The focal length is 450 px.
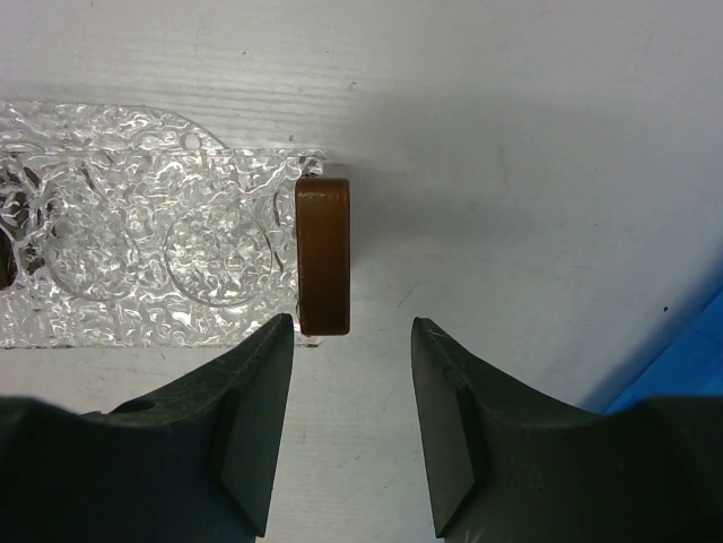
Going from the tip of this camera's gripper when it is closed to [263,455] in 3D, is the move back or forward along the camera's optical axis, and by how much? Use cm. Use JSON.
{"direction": "back", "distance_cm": 4.5}

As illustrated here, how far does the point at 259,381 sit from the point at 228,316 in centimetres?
16.1

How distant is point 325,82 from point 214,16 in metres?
0.059

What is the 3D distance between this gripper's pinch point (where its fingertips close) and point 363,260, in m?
0.095

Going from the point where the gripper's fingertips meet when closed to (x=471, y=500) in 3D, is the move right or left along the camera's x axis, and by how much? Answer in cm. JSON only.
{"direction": "right", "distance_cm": 2.2}

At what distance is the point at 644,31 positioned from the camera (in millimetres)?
210

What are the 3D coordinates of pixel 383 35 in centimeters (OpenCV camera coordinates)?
(1.2, -11.1, 20.9)

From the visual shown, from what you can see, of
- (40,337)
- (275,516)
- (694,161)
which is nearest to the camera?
(694,161)

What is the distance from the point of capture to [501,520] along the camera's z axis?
65 millimetres

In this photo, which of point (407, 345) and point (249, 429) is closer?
point (249, 429)

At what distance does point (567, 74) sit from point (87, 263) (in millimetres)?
266

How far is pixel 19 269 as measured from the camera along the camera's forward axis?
0.776 ft

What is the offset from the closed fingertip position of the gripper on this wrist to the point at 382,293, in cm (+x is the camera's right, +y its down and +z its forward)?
(1.6, -0.6, 9.7)

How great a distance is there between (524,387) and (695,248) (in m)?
0.220

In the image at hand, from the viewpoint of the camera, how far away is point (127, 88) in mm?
213

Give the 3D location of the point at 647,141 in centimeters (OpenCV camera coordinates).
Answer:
(14.8, -6.5, 22.5)

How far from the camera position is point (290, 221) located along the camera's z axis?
234mm

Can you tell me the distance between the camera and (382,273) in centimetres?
24.3

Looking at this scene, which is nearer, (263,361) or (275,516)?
(263,361)

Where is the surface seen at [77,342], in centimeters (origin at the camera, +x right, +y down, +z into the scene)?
(-16.1, 4.1, 25.2)

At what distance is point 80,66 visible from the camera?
0.210 m

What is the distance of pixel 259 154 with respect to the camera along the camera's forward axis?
22.4 centimetres

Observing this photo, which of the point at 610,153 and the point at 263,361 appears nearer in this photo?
the point at 263,361

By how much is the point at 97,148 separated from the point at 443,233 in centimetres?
18.1

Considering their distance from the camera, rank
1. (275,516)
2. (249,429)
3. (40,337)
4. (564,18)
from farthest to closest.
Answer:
(275,516) > (40,337) > (564,18) > (249,429)

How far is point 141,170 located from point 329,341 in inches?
5.26

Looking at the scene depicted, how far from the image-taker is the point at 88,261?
0.237m
